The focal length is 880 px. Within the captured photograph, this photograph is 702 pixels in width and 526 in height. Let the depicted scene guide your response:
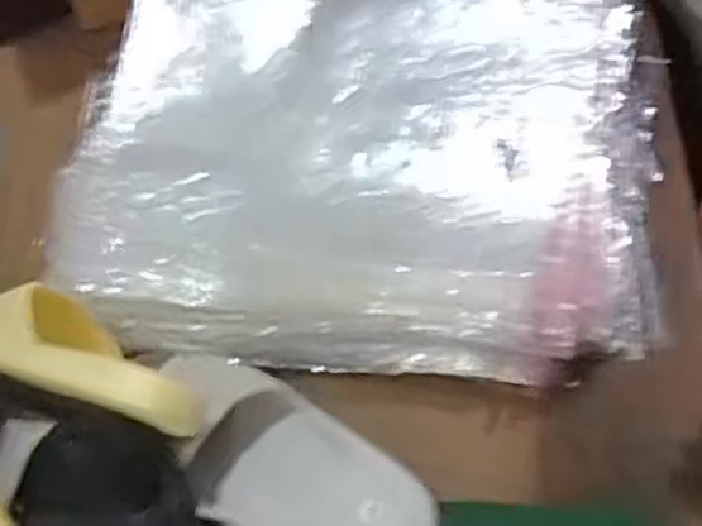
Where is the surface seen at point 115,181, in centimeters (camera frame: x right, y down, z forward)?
(-17.7, -6.2, 67.2)

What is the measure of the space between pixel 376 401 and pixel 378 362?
32 millimetres

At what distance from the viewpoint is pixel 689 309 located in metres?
0.650

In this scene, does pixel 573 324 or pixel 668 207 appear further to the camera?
pixel 668 207

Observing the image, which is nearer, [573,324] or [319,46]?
[573,324]

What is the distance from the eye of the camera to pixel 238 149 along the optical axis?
0.683m

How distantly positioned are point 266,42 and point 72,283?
0.251 metres

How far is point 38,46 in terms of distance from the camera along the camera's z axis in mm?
800

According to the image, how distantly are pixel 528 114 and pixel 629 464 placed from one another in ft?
0.876

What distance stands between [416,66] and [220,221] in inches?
7.84

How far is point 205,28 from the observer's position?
739mm

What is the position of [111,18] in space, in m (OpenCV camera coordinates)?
(-0.214, -0.220, 0.797)

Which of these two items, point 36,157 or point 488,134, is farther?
point 36,157

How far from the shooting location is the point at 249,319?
64.3 centimetres

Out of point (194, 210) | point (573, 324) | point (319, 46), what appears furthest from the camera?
point (319, 46)

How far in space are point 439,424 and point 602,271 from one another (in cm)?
15.9

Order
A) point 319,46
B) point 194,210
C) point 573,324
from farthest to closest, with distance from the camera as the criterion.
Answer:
point 319,46 > point 194,210 > point 573,324

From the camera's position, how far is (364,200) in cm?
65.1

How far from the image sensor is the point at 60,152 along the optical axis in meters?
0.784

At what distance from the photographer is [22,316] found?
0.590 m

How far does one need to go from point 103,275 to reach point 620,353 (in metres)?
0.381

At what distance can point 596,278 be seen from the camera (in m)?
0.604

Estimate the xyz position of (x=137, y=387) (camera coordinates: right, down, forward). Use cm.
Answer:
(-13.5, 7.9, 56.7)
